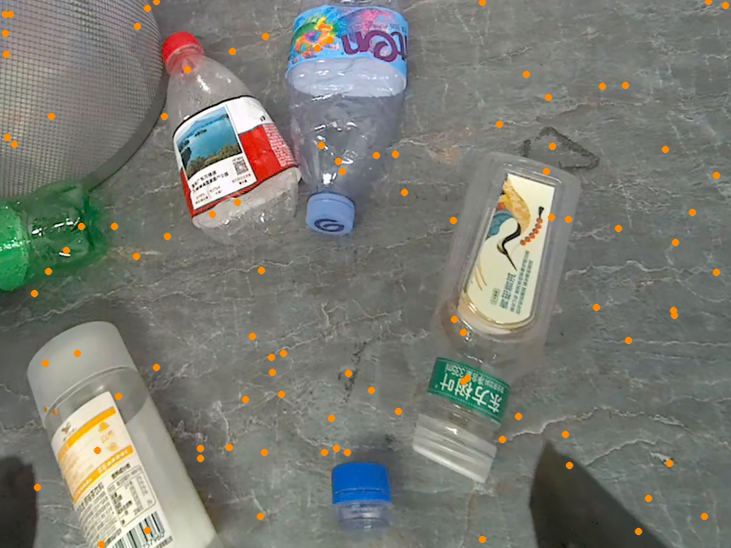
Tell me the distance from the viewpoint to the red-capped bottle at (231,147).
Around 38.5 cm.
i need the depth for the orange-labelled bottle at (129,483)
Around 29.9 cm.
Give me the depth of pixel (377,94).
Around 39.5 cm.
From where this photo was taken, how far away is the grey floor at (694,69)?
Around 43.3 cm.
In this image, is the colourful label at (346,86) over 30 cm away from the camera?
Yes.
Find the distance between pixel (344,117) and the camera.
Around 38.3 cm.
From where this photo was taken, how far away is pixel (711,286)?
Around 38.0 cm.
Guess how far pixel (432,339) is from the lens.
Around 37.4 cm.
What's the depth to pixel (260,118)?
Around 39.7 cm.
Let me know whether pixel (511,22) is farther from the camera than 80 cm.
No.
